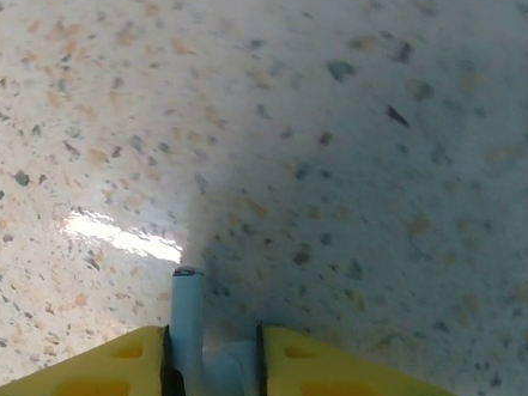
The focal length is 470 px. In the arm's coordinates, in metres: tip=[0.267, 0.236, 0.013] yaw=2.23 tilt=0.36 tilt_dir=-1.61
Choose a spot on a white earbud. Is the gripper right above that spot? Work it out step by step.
White earbud: pixel (188, 323)
Going straight down, the gripper lands at: (214, 352)
Offset right in the picture ≈ -0.002 m
Offset up in the picture ≈ 0.010 m
Picture right, in the arm's axes = (cos(yaw), sin(yaw)) = (cos(2.23), sin(2.23)) = (-0.612, 0.790)
Picture up, in the arm's axes = (-sin(yaw), cos(yaw)) = (-0.790, -0.612)
Move = offset right * picture right + offset up * picture up = -0.002 * (-0.612, 0.790) + 0.010 * (-0.790, -0.612) = (-0.007, -0.008) m
New position = tip + move = (0.267, 0.236) + (-0.007, -0.008) = (0.260, 0.228) m
Distance to move = sqrt((-0.007)^2 + (-0.008)^2) = 0.011 m
Lined up (within 0.02 m)? 0.011 < 0.02, so yes
